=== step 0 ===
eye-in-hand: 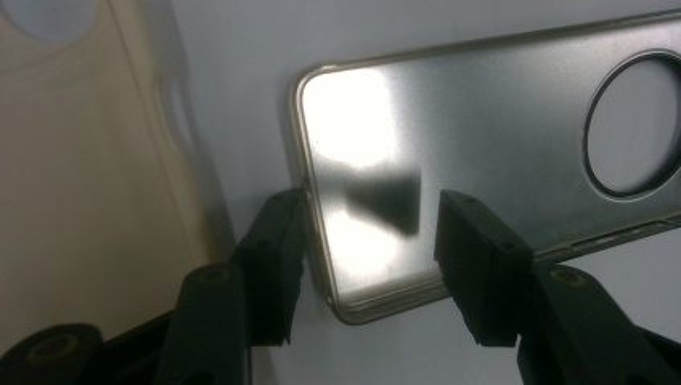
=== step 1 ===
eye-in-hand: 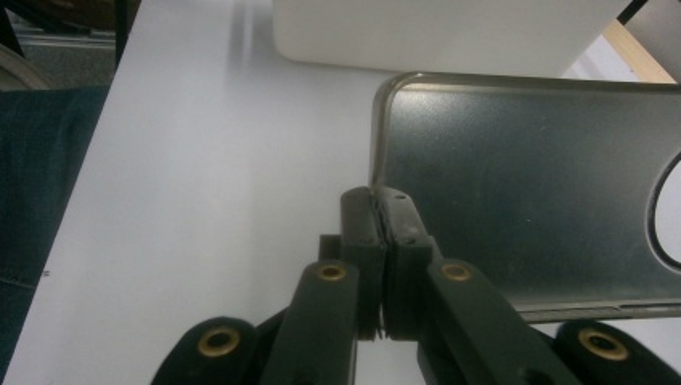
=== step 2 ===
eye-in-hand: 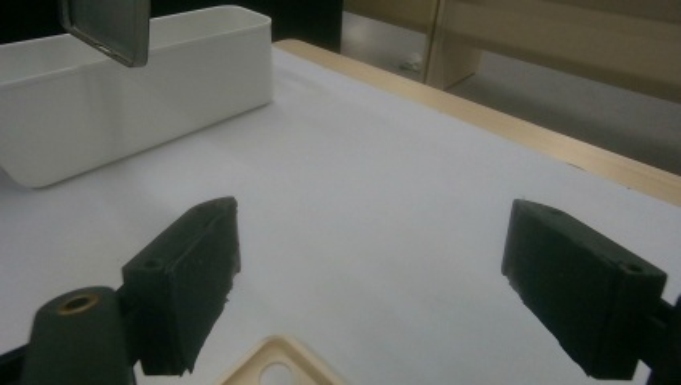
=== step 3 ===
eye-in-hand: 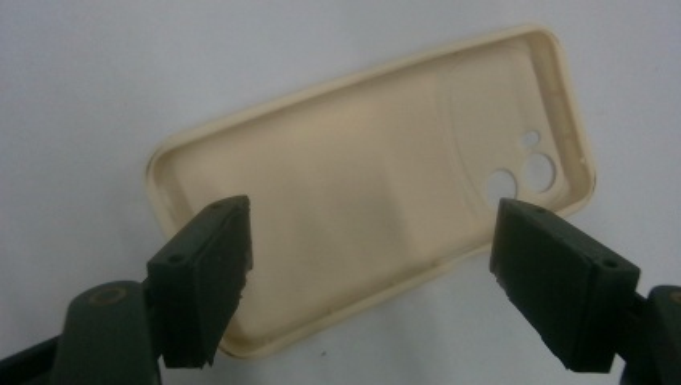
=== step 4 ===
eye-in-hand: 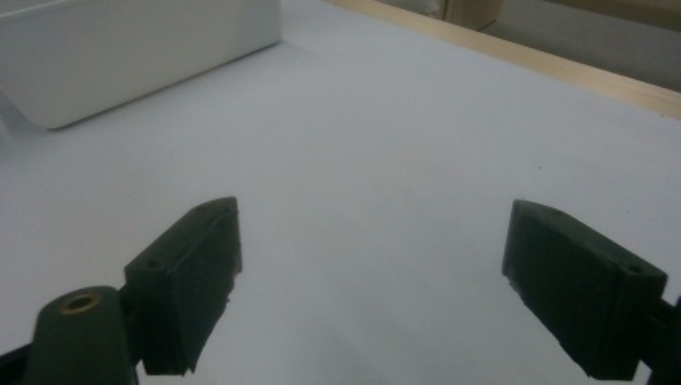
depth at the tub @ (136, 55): 30.9 cm
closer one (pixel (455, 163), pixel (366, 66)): pixel (455, 163)
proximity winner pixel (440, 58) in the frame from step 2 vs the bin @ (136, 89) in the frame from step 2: the bin @ (136, 89) in the frame from step 2
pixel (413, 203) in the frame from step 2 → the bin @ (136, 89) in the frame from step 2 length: 26.4 cm
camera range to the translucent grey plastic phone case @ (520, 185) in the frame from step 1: 15.2 cm
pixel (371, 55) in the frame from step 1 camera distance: 27.8 cm
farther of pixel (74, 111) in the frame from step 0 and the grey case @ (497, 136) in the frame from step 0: the grey case @ (497, 136) in the frame from step 0
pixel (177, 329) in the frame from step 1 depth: 16.8 cm
